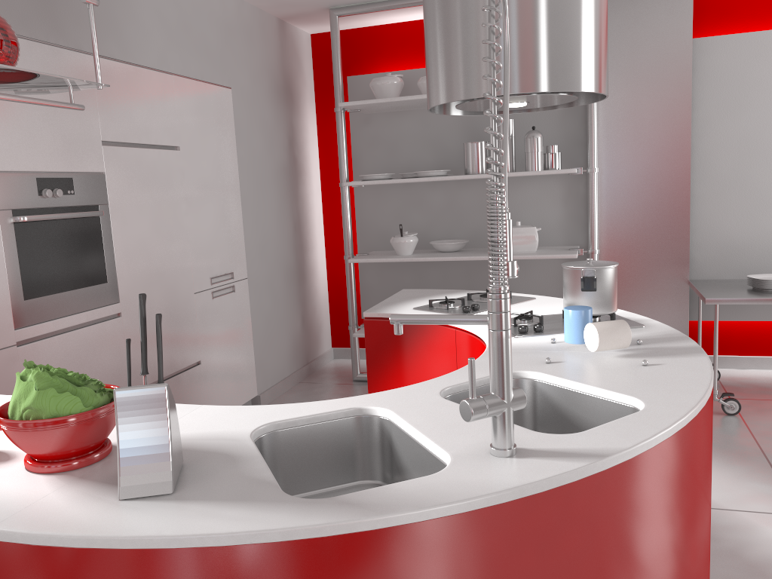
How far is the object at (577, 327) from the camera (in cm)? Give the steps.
Opposite edges: (577, 305), (577, 344)
Real size ≈ 11.5 cm
Apparent size = 344 - 305 = 39 px
Focal length ≈ 670 px
Depth = focal length * real size / apparent size = 670 * 11.5 / 39 = 197.6 cm
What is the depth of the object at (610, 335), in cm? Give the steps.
Opposite edges: (583, 338), (631, 332)
Real size ≈ 13.3 cm
Apparent size = sqrt((631 - 583)^2 + (338 - 332)^2) = 48 px
Depth = focal length * real size / apparent size = 670 * 13.3 / 48 = 185.6 cm
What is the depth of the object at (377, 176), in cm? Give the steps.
Opposite edges: (359, 177), (395, 175)
Real size ≈ 24.4 cm
Apparent size = sqrt((395 - 359)^2 + (177 - 175)^2) = 36 px
Depth = focal length * real size / apparent size = 670 * 24.4 / 36 = 454.1 cm
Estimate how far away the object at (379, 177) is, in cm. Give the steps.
Opposite edges: (359, 177), (395, 177)
Real size ≈ 24.0 cm
Apparent size = 395 - 359 = 36 px
Depth = focal length * real size / apparent size = 670 * 24.0 / 36 = 446.7 cm
